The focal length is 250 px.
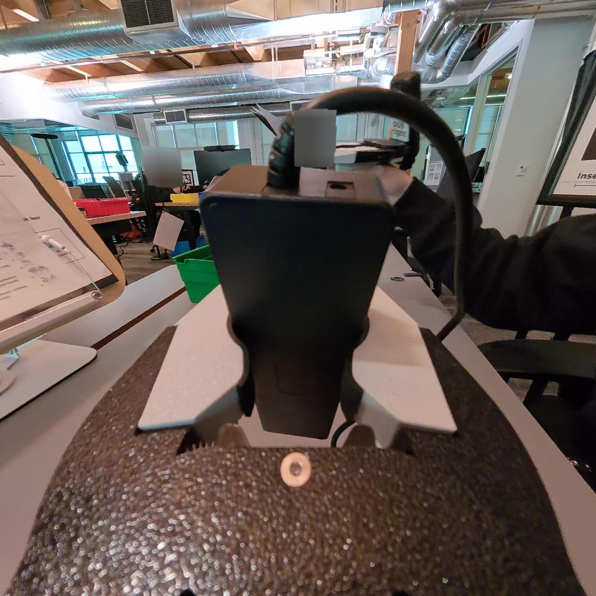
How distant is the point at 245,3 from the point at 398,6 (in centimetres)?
163.4

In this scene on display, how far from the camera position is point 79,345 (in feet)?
1.308

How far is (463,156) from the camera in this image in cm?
6.9

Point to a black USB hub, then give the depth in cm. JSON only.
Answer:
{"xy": [296, 258], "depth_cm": 7.0}

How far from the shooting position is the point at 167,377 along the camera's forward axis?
7.3cm

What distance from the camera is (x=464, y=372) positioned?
7.5 centimetres

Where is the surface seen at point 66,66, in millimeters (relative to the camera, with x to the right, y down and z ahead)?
(-4051, -4045, 4377)

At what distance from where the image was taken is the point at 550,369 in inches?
15.05

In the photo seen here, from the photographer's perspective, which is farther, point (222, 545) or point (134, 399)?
point (134, 399)

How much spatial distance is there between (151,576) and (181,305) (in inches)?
21.60

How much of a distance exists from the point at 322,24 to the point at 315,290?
412.7cm

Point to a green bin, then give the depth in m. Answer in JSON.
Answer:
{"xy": [196, 274], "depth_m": 0.501}

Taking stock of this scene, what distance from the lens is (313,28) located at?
9.425 ft

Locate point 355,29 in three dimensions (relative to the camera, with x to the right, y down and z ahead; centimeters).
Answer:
(69.4, -325.7, 303.1)

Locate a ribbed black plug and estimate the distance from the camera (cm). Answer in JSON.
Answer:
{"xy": [280, 158], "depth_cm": 6.2}

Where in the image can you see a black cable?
(451, 167)

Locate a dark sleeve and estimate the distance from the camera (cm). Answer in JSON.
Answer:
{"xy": [516, 274], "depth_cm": 36.5}

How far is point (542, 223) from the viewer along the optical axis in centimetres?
304.6

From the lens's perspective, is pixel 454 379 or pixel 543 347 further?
pixel 543 347

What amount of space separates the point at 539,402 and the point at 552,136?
4251mm

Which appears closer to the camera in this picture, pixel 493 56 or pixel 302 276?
pixel 302 276

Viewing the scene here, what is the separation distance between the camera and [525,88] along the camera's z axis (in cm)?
285.9
